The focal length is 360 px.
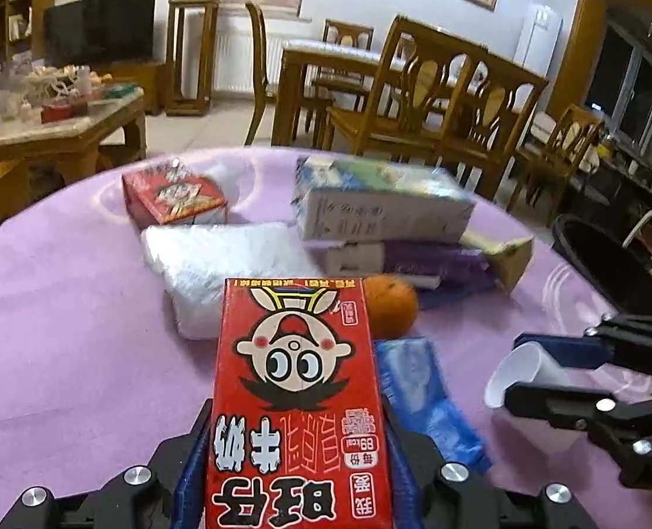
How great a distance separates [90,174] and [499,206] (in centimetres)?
265.0

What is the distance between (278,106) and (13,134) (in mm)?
1363

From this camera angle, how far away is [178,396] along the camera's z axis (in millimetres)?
151

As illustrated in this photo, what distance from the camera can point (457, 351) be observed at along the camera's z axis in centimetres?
20.6

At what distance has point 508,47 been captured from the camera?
2888 mm

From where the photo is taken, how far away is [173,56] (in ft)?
8.608

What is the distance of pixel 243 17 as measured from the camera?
2.752 metres

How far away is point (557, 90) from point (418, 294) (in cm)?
396.2

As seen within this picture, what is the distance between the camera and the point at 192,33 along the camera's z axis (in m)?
2.616

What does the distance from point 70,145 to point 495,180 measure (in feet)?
7.144

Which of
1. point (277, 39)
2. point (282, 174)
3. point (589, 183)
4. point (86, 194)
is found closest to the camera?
point (86, 194)

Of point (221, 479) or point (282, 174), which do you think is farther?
point (282, 174)

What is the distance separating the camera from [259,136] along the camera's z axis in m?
2.458

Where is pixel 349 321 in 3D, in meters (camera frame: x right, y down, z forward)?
(0.007, 0.017, 0.111)

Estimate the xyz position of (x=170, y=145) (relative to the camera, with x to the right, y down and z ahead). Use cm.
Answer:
(-104.3, -85.8, 226.3)

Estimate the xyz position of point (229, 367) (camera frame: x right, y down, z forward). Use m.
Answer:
(-0.027, 0.029, 0.096)

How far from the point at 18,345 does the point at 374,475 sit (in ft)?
0.640

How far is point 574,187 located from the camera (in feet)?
7.818

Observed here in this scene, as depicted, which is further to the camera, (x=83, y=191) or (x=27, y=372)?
(x=83, y=191)

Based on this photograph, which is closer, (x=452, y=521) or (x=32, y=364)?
(x=452, y=521)

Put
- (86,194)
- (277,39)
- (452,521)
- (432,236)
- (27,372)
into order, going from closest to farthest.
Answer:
(452,521), (27,372), (432,236), (86,194), (277,39)

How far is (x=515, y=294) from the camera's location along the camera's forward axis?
26.4 cm

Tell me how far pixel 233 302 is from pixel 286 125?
76.92 inches
